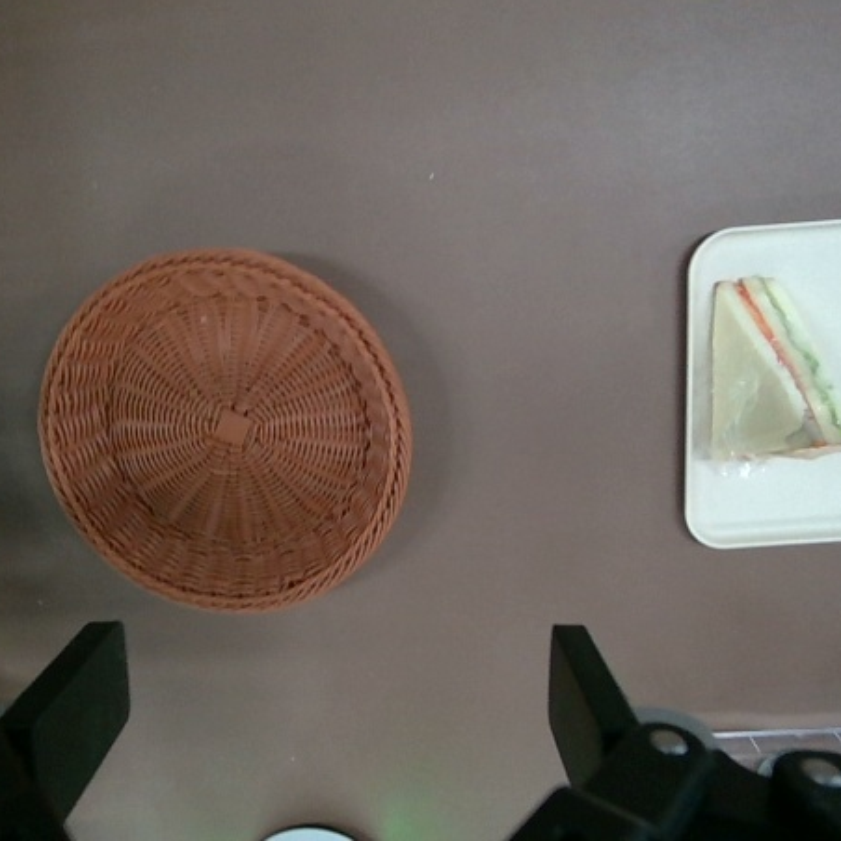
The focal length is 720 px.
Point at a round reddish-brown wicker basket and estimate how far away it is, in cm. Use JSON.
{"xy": [226, 421], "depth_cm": 60.0}
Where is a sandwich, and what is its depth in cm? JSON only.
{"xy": [774, 402], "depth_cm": 52.2}
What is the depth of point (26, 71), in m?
0.555
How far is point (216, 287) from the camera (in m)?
0.562
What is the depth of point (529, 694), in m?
0.662
